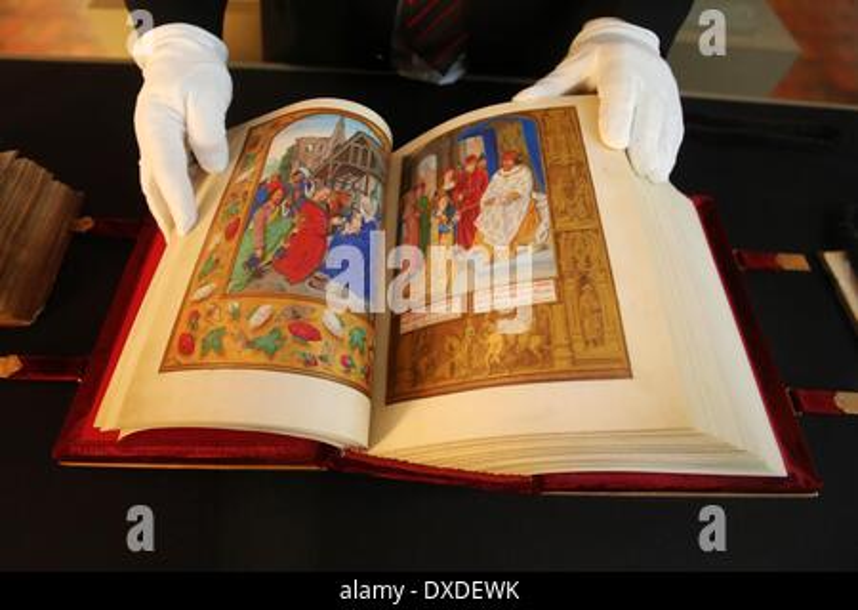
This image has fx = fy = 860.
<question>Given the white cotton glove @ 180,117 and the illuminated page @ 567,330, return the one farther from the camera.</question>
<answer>white cotton glove</answer>
